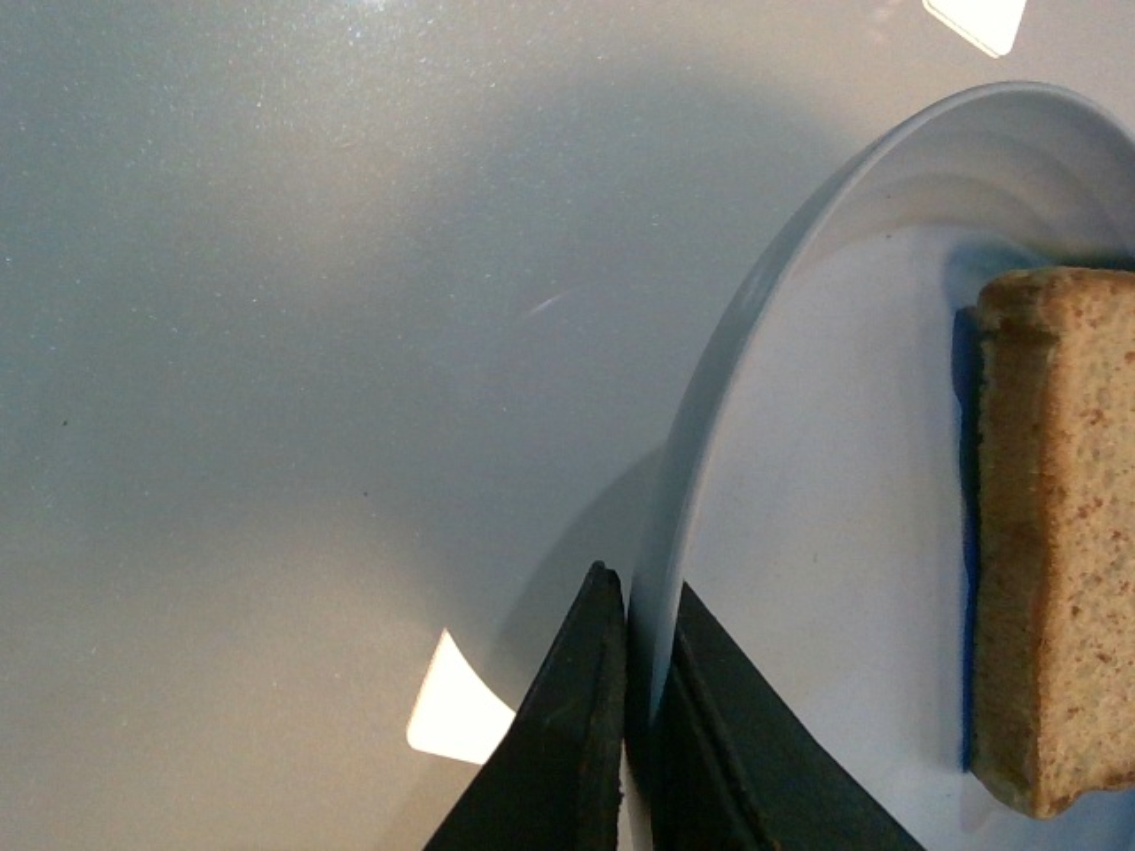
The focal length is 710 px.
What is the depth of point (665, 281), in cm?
19.8
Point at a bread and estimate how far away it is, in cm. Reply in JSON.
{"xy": [1054, 646], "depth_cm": 14.1}
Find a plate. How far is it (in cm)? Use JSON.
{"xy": [813, 518], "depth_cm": 12.9}
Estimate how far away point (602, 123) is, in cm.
19.6
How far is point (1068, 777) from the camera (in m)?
0.146
